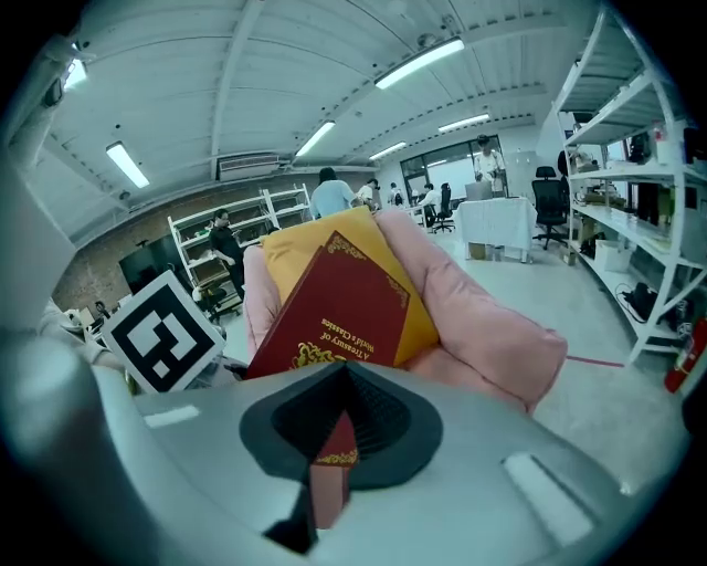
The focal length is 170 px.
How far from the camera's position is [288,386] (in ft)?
0.231

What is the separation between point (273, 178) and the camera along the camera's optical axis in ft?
12.404

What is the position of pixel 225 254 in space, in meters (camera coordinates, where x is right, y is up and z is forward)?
(-2.071, 0.410, 2.348)

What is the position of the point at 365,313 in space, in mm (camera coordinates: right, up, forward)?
(17, -43, 211)

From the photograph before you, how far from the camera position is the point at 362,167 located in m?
5.039

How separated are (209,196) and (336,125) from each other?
3263 mm

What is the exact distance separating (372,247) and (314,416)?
0.430 meters

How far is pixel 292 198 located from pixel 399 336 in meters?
4.631

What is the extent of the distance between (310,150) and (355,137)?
3.924ft

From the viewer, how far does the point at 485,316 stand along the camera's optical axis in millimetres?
318

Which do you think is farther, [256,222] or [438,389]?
[256,222]

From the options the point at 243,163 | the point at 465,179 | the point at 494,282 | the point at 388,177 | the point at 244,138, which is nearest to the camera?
the point at 494,282

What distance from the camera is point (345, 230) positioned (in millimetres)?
476

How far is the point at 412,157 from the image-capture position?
183.99 inches

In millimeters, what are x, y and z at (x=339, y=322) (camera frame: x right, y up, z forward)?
(-14, -49, 189)

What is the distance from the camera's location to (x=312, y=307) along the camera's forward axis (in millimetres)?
176

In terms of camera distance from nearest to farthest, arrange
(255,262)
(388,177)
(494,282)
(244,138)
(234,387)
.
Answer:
1. (234,387)
2. (255,262)
3. (494,282)
4. (244,138)
5. (388,177)

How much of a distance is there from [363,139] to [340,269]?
5.211m

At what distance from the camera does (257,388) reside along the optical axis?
6.5cm

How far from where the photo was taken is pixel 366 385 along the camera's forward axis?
0.080 meters

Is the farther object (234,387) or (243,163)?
(243,163)

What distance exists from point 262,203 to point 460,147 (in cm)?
579.7
